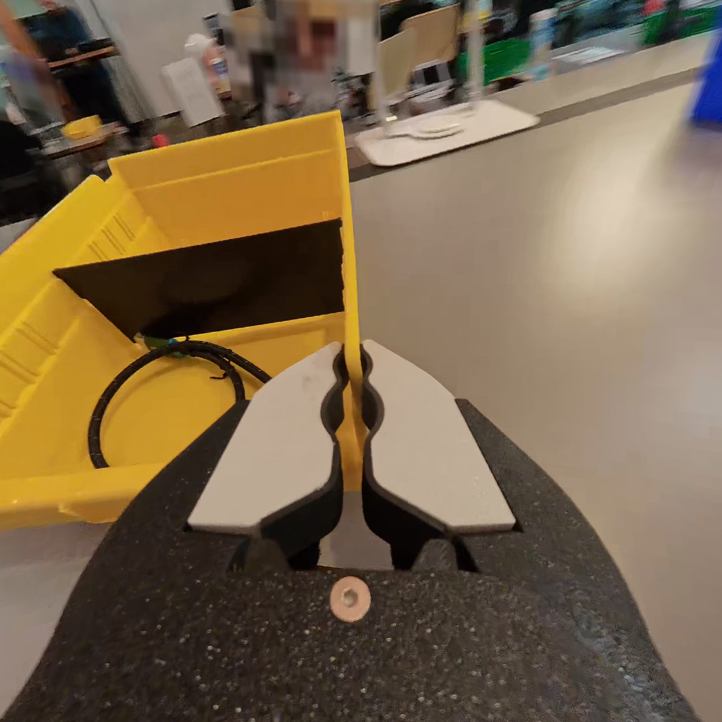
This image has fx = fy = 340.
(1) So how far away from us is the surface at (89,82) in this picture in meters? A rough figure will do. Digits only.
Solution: 4.22
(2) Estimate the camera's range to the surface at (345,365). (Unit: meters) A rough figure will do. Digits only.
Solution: 0.12
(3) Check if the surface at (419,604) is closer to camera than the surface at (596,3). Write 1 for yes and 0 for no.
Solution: 1
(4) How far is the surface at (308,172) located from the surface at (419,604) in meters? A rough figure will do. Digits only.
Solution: 0.33
